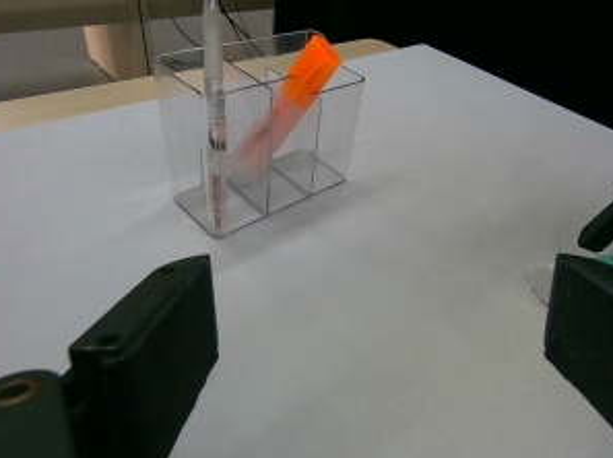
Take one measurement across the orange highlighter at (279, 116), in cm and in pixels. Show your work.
Physical size ≈ 9.2 cm
Edges: (243, 169), (329, 45)
Size in the image = sqrt((329 - 243)^2 + (169 - 45)^2) = 151 px
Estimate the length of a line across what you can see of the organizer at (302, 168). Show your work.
Physical size ≈ 11.6 cm
Edges: (253, 41), (279, 210)
Size in the image = sqrt((279 - 253)^2 + (210 - 41)^2) = 171 px
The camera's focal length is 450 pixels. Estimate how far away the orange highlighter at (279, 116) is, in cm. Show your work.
Distance = focal length * physical size / size in the image = 450 * 9.2 / 151 = 27.4 cm
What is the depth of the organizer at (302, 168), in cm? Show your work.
Distance = focal length * physical size / size in the image = 450 * 11.6 / 171 = 30.5 cm
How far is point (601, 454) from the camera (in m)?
0.225
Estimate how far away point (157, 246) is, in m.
0.289
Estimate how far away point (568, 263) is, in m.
0.090
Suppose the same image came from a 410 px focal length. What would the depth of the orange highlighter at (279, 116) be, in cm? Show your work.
Distance = focal length * physical size / size in the image = 410 * 9.2 / 151 = 25.0 cm
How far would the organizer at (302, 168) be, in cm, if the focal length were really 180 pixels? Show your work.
Distance = focal length * physical size / size in the image = 180 * 11.6 / 171 = 12.2 cm
